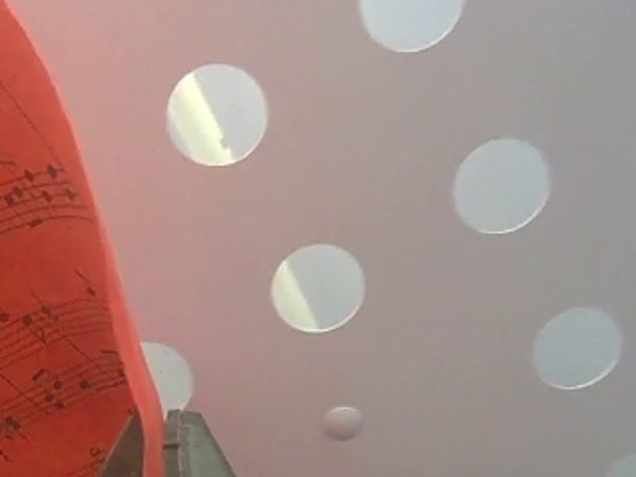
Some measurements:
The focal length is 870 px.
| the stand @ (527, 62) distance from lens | 18 centimetres |
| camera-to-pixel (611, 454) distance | 21 centimetres |
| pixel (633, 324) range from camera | 20 centimetres |
